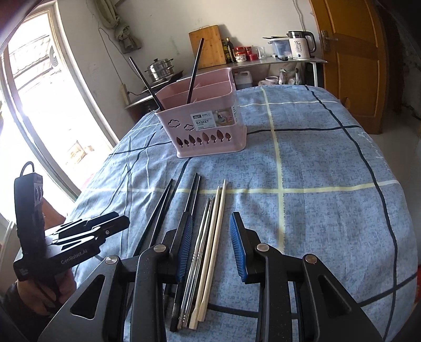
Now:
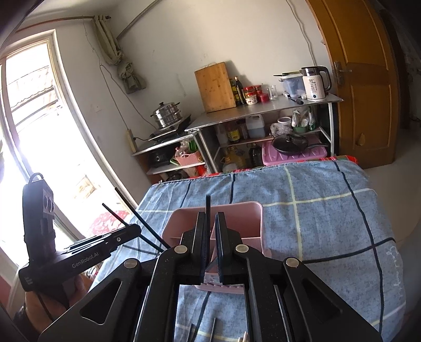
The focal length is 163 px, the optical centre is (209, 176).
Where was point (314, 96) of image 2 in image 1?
[298, 55]
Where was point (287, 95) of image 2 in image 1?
[275, 56]
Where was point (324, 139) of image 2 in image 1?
hidden
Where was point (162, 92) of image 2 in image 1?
[156, 52]
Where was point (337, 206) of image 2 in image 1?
[305, 105]
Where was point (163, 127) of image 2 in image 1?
[156, 80]
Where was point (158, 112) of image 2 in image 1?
[152, 66]
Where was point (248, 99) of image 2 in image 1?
[237, 57]
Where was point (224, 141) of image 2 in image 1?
hidden
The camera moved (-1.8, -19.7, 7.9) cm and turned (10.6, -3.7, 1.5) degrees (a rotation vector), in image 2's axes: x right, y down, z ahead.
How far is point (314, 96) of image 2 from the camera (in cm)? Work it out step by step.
In image 1: (298, 55)
Lens distortion: too large to triangulate
Estimated depth ≈ 80.4 cm
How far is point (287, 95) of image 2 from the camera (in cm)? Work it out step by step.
In image 1: (275, 56)
Lens distortion: too large to triangulate
Estimated depth ≈ 108.6 cm
